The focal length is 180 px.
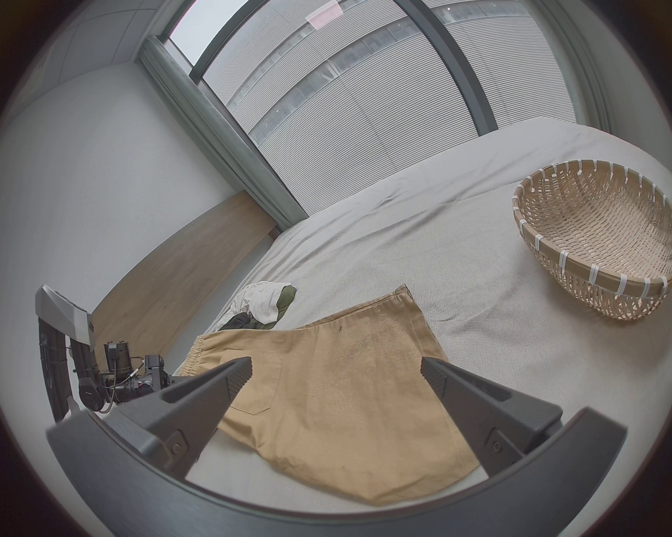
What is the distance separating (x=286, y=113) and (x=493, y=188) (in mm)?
1264

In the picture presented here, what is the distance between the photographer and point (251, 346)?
1.116 ft

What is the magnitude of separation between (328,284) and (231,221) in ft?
3.385

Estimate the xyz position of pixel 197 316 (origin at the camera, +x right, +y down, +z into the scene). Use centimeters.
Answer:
(-73.6, 25.4, 81.4)

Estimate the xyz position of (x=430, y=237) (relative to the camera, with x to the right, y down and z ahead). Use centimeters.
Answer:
(19.3, -6.5, 34.0)

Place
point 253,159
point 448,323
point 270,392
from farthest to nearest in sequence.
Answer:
point 253,159 → point 270,392 → point 448,323

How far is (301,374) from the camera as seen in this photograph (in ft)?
0.891

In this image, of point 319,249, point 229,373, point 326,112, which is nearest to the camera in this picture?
point 229,373

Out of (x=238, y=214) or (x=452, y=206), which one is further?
(x=238, y=214)

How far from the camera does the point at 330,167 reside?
1.128 metres

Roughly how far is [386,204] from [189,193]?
1240 mm

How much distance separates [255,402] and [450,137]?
1.398 meters

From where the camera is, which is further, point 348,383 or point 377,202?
point 377,202

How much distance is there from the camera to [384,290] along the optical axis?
0.315 meters

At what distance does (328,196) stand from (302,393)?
1.248 m

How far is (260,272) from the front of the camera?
0.907 meters

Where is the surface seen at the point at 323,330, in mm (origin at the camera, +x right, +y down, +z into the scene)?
(-22, 112, 322)

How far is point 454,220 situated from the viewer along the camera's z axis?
1.076ft

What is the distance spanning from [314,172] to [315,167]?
38mm

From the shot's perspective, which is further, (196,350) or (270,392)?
(196,350)

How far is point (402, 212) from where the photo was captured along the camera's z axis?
19.15 inches

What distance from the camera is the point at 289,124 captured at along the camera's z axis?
0.997 meters

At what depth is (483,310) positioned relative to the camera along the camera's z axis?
0.179m
